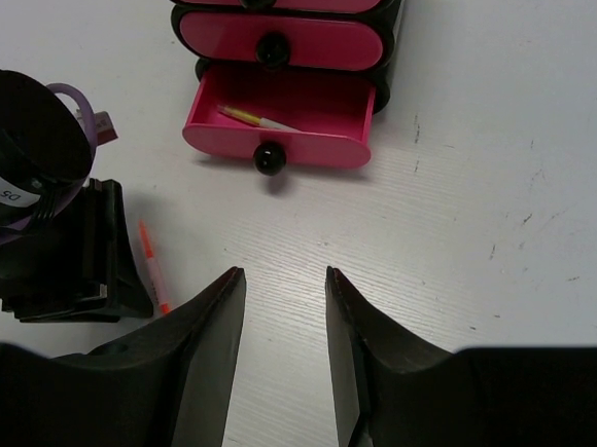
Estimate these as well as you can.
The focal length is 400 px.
1. What's the depth to the spot at pixel (551, 52)?
It's about 0.419 m away.
2. What's the depth to the spot at pixel (173, 165)?
It's about 0.424 m away.
3. What's the depth to the spot at pixel (126, 123)?
It's about 0.457 m away.
4. What's the depth to the spot at pixel (86, 27)?
It's about 0.535 m away.
5. What's the depth to the spot at pixel (484, 47)?
It's about 0.433 m away.
6. What's the depth to the spot at pixel (266, 366)?
It's about 0.328 m away.
7. camera to the spot at pixel (578, 78) distance pls
I'd say 0.401 m.
8. Measure how far the spot at pixel (86, 27) and the spot at pixel (551, 52) are from each other.
About 0.562 m.
